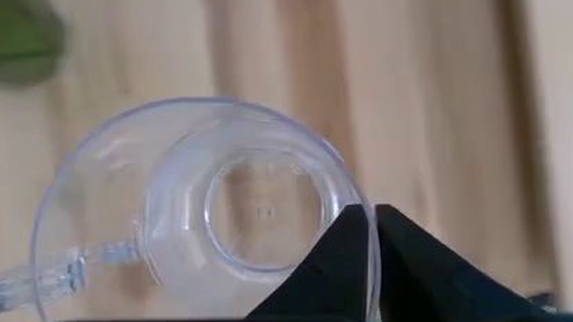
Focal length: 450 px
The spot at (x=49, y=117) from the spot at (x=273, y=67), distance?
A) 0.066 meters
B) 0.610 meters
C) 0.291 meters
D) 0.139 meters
D) 0.139 meters
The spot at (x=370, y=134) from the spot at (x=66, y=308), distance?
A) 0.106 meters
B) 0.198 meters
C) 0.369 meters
B) 0.198 meters
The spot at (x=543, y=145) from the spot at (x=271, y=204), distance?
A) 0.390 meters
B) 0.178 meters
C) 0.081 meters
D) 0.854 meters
B) 0.178 meters
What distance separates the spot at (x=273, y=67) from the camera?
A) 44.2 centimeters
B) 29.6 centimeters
B) 29.6 centimeters
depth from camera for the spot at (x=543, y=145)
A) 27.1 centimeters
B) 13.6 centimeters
A) 27.1 centimeters
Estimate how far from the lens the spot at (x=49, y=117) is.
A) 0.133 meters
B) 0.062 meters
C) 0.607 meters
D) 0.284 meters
D) 0.284 meters
